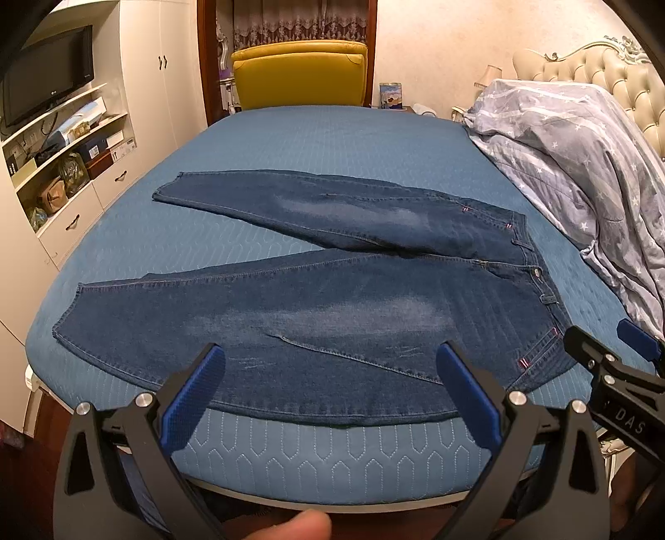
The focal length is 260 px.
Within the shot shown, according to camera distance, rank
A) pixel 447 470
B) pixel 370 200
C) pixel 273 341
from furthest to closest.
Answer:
pixel 370 200, pixel 273 341, pixel 447 470

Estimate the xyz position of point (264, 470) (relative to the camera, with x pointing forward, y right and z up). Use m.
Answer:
(0.196, -0.068, -0.202)

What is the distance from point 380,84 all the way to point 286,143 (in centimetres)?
157.5

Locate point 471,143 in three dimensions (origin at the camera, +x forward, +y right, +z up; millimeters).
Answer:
(988, 680, 624)

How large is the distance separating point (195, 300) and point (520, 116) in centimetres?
113.0

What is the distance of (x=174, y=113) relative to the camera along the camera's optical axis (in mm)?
1615

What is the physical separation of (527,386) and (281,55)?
1.784m

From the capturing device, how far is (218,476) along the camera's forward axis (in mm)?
183

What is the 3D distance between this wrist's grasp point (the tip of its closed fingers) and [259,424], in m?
0.180

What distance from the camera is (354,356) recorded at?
28.6 cm

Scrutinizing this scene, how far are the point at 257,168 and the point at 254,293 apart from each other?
455 mm

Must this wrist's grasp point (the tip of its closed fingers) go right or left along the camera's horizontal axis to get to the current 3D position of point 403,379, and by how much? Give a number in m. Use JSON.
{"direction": "right", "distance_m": 0.084}

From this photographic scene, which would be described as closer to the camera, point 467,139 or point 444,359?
point 444,359

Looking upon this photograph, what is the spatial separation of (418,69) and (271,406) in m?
2.498

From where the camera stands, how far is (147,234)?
1.479 ft

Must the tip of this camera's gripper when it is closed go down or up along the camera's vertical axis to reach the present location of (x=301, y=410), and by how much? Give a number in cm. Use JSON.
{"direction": "down", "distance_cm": 11.0}

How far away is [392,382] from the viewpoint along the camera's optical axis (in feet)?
0.864

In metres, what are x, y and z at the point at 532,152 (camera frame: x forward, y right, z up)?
(0.591, 0.686, 0.408)

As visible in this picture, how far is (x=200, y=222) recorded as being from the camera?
0.476 meters

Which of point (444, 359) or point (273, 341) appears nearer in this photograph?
point (444, 359)

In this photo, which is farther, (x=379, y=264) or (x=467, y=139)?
(x=467, y=139)

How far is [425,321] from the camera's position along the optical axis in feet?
1.050

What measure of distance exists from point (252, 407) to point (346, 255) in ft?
0.857

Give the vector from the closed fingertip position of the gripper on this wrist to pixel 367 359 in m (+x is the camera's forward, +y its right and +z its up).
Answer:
(0.153, 0.043, -0.067)

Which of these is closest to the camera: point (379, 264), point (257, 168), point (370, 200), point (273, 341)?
point (273, 341)

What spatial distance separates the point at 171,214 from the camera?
503 mm

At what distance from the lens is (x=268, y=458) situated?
20.6cm
